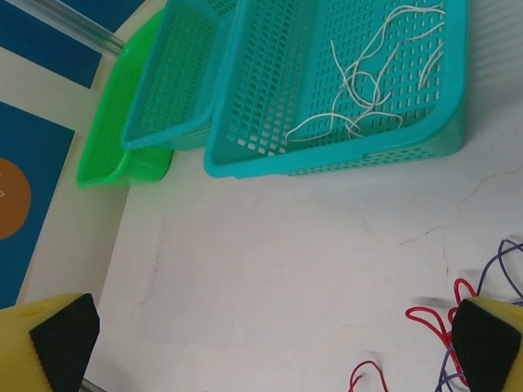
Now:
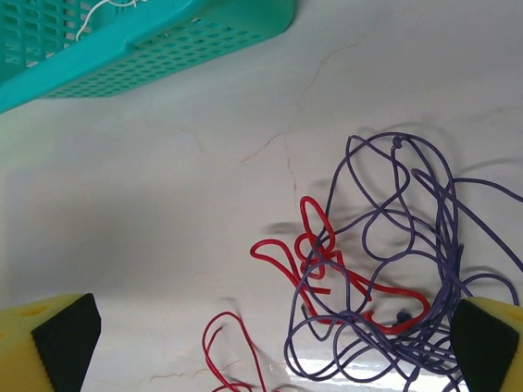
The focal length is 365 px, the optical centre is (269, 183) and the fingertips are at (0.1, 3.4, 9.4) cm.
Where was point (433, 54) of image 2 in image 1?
out of view
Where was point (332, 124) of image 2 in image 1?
[487, 228]
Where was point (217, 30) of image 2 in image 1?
[416, 151]
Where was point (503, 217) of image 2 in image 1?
out of view
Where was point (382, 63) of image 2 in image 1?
out of view
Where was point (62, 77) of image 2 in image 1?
[301, 164]
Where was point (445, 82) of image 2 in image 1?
out of view
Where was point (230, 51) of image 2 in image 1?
[405, 161]
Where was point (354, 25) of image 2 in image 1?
[514, 158]
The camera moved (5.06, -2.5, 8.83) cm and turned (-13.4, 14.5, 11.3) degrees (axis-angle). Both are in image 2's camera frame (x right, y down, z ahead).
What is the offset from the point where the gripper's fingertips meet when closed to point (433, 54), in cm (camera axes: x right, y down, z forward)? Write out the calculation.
In image 1: out of view, so can't triangulate
Depth by eye ~ 18.0 cm
Right of the camera = (x - centre x) * depth / focal length = (433 - 269) * 18.0 / 365 = 8.1 cm
Down from the camera = (y - centre y) * depth / focal length = (54 - 183) * 18.0 / 365 = -6.4 cm
From the fingertips = (right, down, depth) - fingertips = (8.1, -6.4, 18.0) - (0.1, 3.4, 9.4) = (8.0, -9.8, 8.6) cm
Would the fingertips close on that exact spot? no
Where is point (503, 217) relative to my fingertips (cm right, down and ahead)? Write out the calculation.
In image 1: out of view, so can't triangulate
Depth by eye ~ 16.2 cm
Right of the camera = (x - centre x) * depth / focal length = (503 - 269) * 16.2 / 365 = 10.4 cm
Down from the camera = (y - centre y) * depth / focal length = (217 - 183) * 16.2 / 365 = 1.5 cm
From the fingertips = (right, down, depth) - fingertips = (10.4, 1.5, 16.2) - (0.1, 3.4, 9.4) = (10.3, -1.9, 6.8) cm
Would the fingertips close on that exact spot? no
